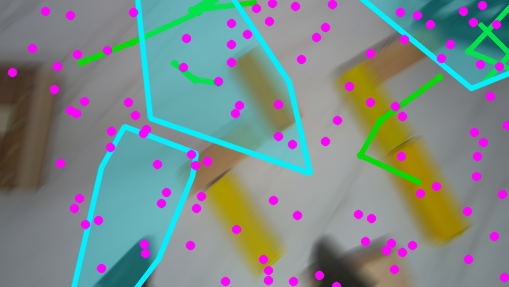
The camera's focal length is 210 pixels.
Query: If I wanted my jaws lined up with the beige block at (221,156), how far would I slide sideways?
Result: left: 1.2 cm
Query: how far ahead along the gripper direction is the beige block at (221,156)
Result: 11.8 cm
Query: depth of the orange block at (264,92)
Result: 22.2 cm
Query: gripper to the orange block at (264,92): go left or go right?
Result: right
